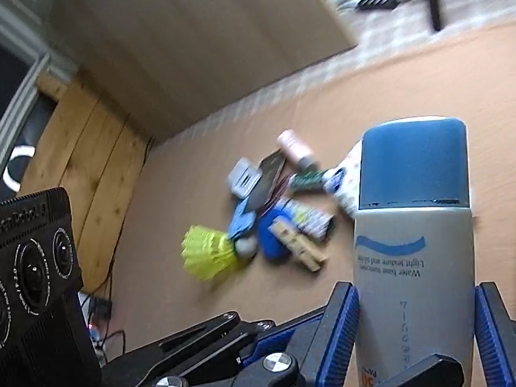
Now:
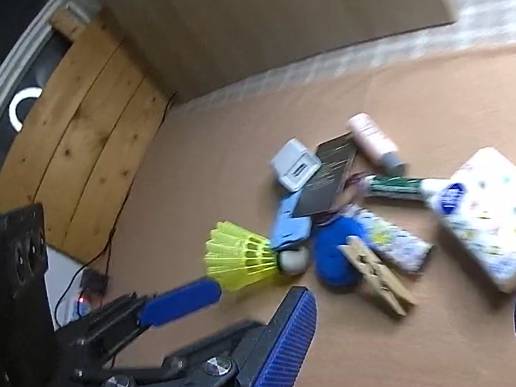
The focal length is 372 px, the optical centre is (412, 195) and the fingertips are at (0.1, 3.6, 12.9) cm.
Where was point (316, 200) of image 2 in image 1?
[257, 199]
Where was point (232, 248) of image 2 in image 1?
[201, 244]
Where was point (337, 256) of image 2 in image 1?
[271, 235]
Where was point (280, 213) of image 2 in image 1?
[235, 214]
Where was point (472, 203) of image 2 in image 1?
[349, 180]
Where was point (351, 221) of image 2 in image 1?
[281, 210]
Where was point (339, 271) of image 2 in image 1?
[275, 247]
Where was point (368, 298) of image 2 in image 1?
[296, 263]
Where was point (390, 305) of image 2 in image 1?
[309, 265]
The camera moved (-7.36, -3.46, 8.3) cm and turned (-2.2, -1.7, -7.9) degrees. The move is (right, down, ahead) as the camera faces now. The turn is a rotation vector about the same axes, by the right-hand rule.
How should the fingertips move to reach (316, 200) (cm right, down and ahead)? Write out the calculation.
In image 1: (257, 199)
Lens distortion: too large to triangulate
Estimated depth ≈ 28.7 cm
Right of the camera ≈ -7.6 cm
Down from the camera ≈ 0.4 cm
Offset = (right, down, depth) − fingertips = (-7.6, 0.4, 28.7) − (0.1, 3.6, 12.9) = (-7.7, -3.2, 15.8) cm
Between the fingers? no
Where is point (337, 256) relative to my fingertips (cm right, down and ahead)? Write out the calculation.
In image 1: (271, 235)
Lens distortion: too large to triangulate
Estimated depth ≈ 25.7 cm
Right of the camera = (x − centre x) × depth / focal length = (337 − 412) × 25.7 / 372 = -5.2 cm
Down from the camera = (y − centre y) × depth / focal length = (256 − 195) × 25.7 / 372 = 4.2 cm
Offset = (right, down, depth) − fingertips = (-5.2, 4.2, 25.7) − (0.1, 3.6, 12.9) = (-5.3, 0.6, 12.8) cm
Between the fingers? no
